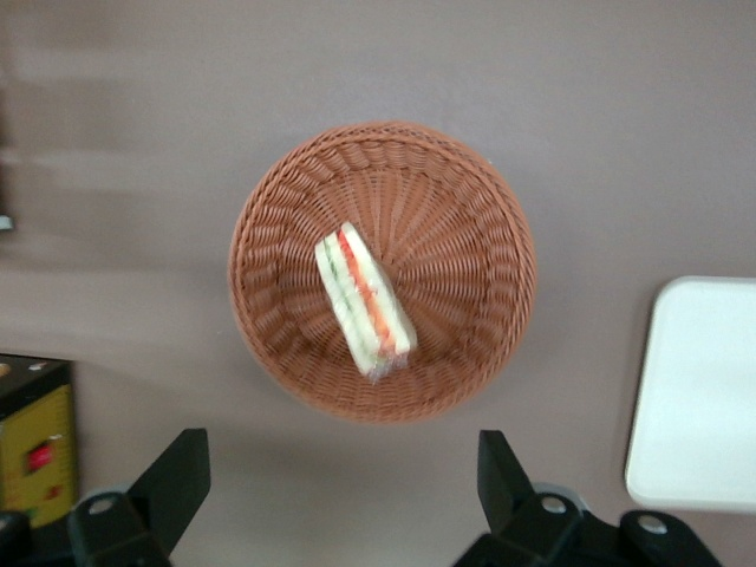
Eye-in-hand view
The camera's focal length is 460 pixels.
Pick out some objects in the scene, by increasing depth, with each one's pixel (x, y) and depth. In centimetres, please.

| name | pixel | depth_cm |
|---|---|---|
| wrapped sandwich | [379, 336] | 38.4 |
| brown wicker basket | [453, 239] | 47.0 |
| yellow and black box | [38, 460] | 47.6 |
| white plastic tray | [693, 441] | 52.0 |

